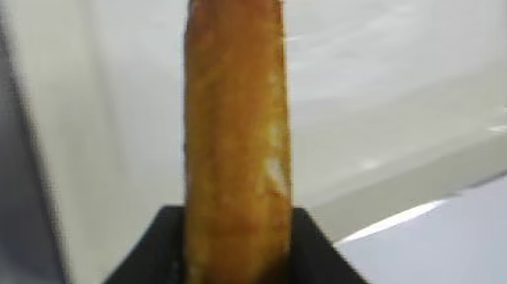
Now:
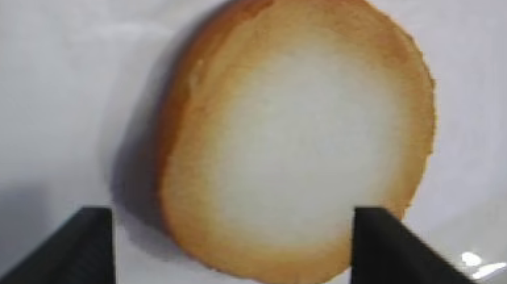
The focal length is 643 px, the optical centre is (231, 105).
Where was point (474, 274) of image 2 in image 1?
[478, 136]
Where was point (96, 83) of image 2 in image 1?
out of view
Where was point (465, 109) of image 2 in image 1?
out of view
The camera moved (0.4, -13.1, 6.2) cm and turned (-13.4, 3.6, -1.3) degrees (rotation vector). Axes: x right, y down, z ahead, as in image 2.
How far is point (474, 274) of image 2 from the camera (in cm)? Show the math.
Same point in image 1: (478, 136)
Lens distortion: small
Without the rotation = (478, 136) rotated by (13.4, -3.6, 1.3) degrees = (437, -10)
Shift in y = -10 − 274 = -284 px
Pixels from centre = -10 − 105 = -115 px
Depth = (focal length × move down − pixels from centre × move ahead) / shift = (643 × (-13.1) − (-115) × 6.2) / (-284) = (-8423.3 − (-713)) / (-284) = -7710.3 / (-284) = 27.1 cm
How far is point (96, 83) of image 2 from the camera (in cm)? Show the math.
Same point in image 1: out of view, so can't triangulate
Depth ≈ 18.1 cm
